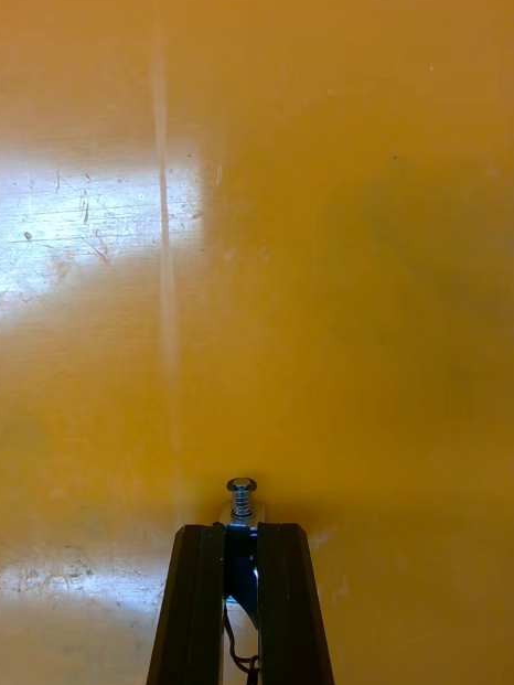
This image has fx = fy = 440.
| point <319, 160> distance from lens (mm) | 95 |
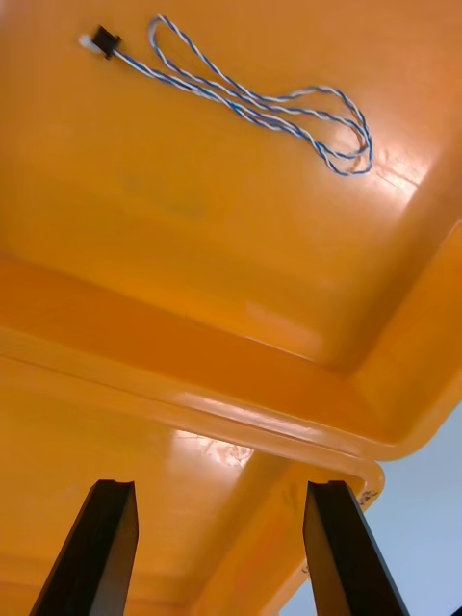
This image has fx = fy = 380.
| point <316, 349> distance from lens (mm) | 273 |
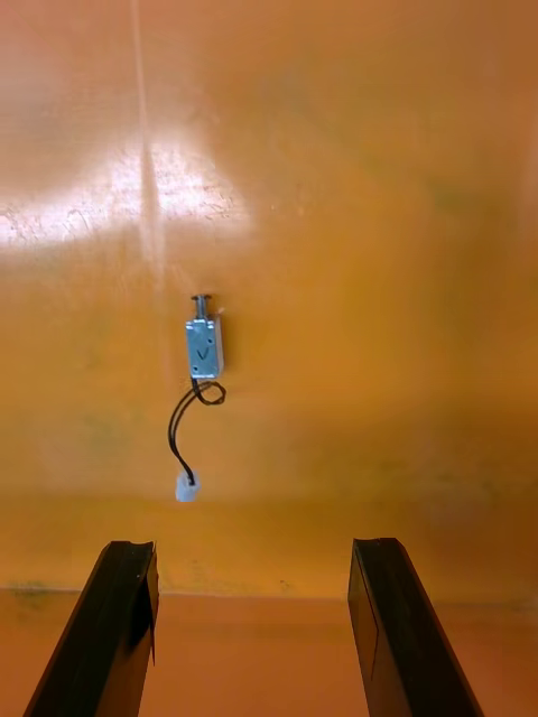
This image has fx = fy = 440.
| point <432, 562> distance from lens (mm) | 184 |
